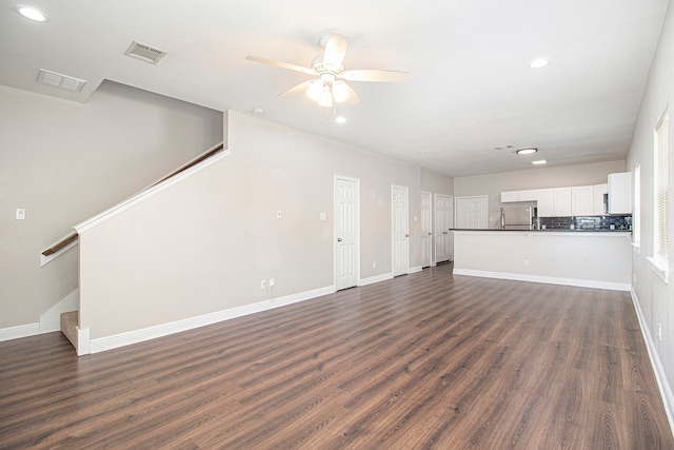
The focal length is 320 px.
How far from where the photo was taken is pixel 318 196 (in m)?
5.36

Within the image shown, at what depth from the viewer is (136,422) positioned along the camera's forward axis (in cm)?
201

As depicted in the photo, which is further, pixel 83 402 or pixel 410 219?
pixel 410 219

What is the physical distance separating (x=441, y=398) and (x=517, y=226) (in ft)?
26.1

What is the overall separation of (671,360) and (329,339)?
2.62m

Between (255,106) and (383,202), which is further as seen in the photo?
(383,202)

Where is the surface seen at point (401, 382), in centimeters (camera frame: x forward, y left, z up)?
(247, -50, -121)

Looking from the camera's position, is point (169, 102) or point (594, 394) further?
point (169, 102)

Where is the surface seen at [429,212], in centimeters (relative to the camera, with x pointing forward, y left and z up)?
(885, -255, 35)

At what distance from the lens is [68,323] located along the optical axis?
11.3 feet

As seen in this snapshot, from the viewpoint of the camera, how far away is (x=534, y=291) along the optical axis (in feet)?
18.5

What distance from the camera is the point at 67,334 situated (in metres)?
3.46

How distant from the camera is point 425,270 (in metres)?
8.24

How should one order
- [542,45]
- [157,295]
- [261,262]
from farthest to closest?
[261,262]
[157,295]
[542,45]

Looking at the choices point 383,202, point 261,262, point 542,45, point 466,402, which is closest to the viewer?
point 466,402

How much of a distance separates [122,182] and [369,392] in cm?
409

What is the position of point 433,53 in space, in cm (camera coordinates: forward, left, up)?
(275, -83, 148)

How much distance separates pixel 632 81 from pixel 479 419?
12.0 feet

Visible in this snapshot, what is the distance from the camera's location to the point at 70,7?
217cm

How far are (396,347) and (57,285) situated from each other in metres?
4.01

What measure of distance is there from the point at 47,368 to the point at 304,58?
3.53 metres

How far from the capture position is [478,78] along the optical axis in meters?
3.23

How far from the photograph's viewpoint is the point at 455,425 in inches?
76.5
